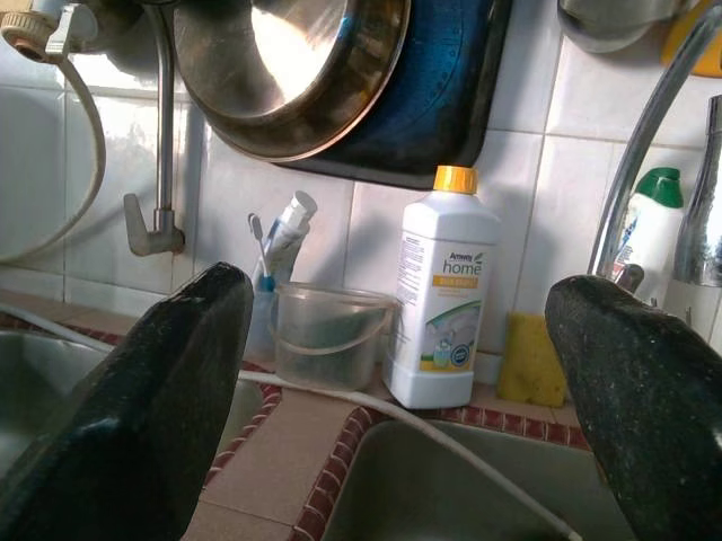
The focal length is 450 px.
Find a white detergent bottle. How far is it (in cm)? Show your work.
Position in the image: (439, 291)
Edges: (429, 408), (458, 168)
Span in the image = √((458 − 429)² + (408 − 168)²) = 242 px
Actual span ≈ 22.5 cm
Distance = focal length × actual span / span in the image = 450 × 22.5 / 242 = 41.8 cm
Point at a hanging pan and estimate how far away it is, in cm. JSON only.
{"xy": [287, 68], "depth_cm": 42.0}
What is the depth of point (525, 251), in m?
0.483
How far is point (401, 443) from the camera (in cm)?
42.0
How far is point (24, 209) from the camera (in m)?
0.599
